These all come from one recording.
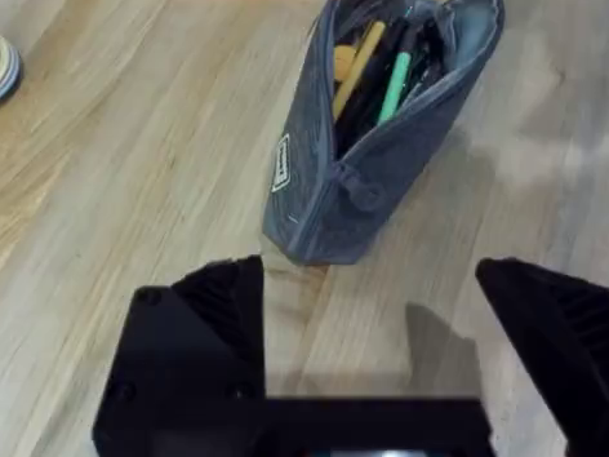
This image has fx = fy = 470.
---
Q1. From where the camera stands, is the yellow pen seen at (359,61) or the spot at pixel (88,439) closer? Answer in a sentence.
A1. The spot at pixel (88,439) is nearer.

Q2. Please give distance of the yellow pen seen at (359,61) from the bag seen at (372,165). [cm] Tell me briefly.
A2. About 10.9 cm apart.

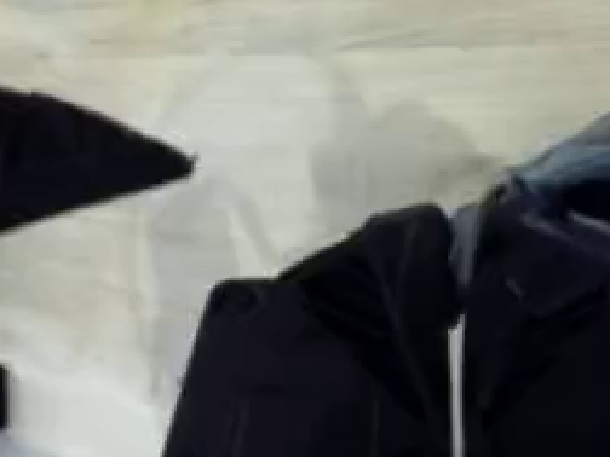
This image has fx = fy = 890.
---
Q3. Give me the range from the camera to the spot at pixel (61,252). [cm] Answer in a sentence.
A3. The camera is 54.8 cm from the spot at pixel (61,252).

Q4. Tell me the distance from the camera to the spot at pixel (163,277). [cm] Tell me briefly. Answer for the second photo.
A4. Close to 47.8 cm.

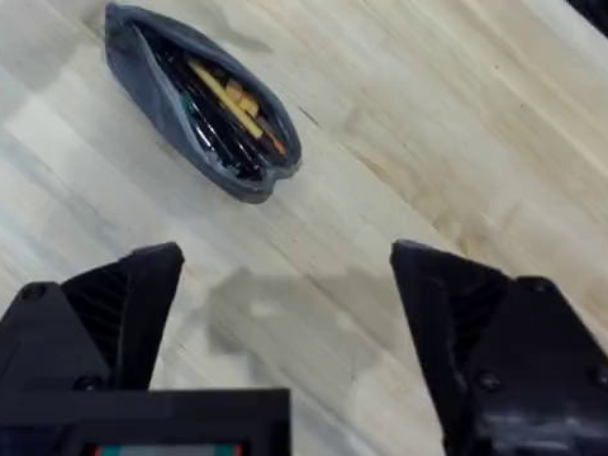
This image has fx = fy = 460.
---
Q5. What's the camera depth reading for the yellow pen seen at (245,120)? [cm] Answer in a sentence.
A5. It's 45.7 cm away.

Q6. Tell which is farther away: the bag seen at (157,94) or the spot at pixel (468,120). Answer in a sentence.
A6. The spot at pixel (468,120) is further.

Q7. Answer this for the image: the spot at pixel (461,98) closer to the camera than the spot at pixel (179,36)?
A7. No.

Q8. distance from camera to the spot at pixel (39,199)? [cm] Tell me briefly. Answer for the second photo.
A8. Estimated at 24.4 cm.

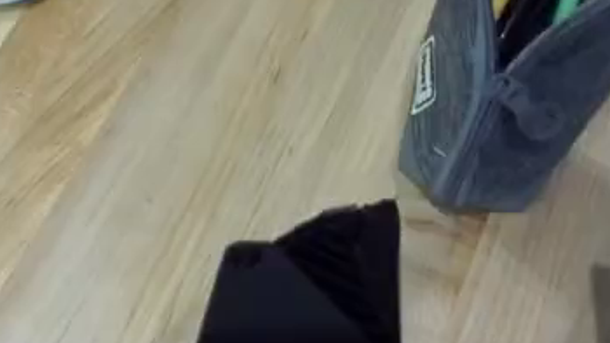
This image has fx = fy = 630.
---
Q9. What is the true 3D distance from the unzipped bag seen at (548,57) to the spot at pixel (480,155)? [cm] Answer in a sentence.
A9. They're about 5.2 cm apart.

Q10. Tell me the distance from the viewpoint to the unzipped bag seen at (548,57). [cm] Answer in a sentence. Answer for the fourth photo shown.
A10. I'd say 26.8 cm.

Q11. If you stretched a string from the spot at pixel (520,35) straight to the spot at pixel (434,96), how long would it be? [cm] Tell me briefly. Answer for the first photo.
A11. approx 18.6 cm

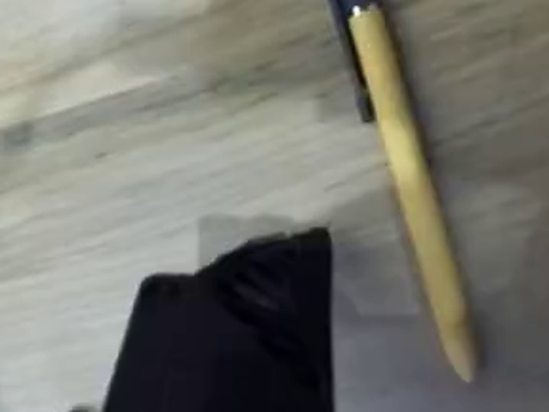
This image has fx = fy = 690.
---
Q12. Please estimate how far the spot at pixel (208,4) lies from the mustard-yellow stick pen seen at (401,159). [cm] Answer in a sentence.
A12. The distance is about 7.4 cm.

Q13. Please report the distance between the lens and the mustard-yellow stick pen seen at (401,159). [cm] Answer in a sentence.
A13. I'd estimate 19.9 cm.

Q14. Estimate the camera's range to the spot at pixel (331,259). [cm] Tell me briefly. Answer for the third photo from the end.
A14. Approximately 50.1 cm.

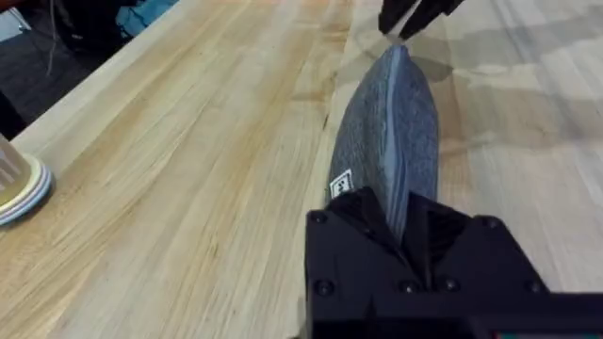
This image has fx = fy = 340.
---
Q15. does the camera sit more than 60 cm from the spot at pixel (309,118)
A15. No.

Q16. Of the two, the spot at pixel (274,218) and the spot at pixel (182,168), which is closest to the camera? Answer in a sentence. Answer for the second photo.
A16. The spot at pixel (182,168) is nearer the lens.

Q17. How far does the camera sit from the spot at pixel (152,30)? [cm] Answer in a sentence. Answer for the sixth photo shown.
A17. Its depth is about 53.5 cm.

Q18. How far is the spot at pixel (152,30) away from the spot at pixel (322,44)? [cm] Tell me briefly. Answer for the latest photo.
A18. 27.1 cm or so.

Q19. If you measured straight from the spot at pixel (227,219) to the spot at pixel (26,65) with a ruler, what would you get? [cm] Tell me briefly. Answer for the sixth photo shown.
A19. 263.6 cm or so.

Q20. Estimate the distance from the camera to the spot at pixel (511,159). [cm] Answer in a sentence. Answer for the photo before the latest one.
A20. It's roughly 20.2 cm from the lens.

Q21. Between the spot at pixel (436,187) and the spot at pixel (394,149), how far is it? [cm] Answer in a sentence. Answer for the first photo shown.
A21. My estimate is 8.5 cm.

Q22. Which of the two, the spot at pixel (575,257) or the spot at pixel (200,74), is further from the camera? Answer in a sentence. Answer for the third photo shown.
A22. My answer is the spot at pixel (575,257).

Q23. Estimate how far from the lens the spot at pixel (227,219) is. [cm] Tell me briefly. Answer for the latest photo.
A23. 27.4 cm.

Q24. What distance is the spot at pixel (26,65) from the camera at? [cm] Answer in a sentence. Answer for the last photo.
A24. I'd estimate 218.0 cm.

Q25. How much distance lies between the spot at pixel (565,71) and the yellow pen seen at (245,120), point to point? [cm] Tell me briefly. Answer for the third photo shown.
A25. About 38.3 cm apart.

